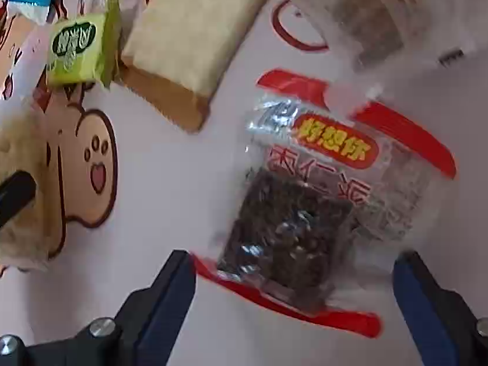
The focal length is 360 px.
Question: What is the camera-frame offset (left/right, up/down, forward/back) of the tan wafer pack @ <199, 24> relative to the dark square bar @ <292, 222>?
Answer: Left: 4.0 cm, up: 7.7 cm and forward: 3.0 cm.

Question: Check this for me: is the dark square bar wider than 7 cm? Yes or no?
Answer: No.

